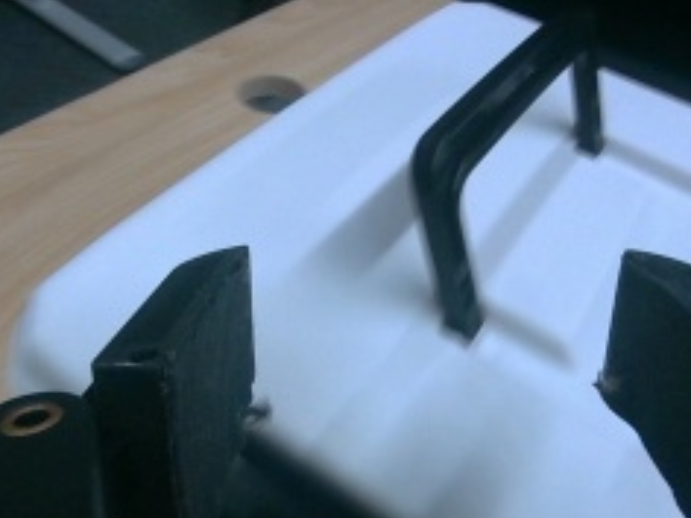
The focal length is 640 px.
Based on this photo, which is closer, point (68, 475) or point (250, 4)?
point (68, 475)

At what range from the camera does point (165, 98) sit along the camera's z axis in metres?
0.453

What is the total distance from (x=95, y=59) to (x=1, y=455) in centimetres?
173.1

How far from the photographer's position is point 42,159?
395 millimetres

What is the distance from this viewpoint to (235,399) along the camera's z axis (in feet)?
0.305

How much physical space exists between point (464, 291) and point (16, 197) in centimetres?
30.3

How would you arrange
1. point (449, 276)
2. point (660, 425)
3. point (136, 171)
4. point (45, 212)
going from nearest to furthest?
1. point (660, 425)
2. point (449, 276)
3. point (45, 212)
4. point (136, 171)

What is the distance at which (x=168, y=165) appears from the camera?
403mm

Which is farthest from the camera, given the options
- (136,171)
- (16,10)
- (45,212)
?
(16,10)

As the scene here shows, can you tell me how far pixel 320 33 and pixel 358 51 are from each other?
0.038 m

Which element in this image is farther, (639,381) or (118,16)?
(118,16)

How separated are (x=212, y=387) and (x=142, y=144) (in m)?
0.360

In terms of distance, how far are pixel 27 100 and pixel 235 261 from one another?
1583 mm

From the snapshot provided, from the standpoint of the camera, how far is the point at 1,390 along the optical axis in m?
0.286

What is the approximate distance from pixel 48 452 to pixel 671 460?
0.077 meters

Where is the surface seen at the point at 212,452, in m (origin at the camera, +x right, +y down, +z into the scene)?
(-0.017, 0.025, 0.083)

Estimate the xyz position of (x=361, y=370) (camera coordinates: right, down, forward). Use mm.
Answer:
(4, 28, 159)

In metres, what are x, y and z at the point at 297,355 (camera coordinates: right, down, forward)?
(-0.012, 0.024, 0.160)

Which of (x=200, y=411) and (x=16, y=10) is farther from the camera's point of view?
(x=16, y=10)

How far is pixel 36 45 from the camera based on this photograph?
1.631 metres

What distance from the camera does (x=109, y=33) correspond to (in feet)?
5.604

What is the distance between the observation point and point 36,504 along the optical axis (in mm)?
57

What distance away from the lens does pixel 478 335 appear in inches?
6.68
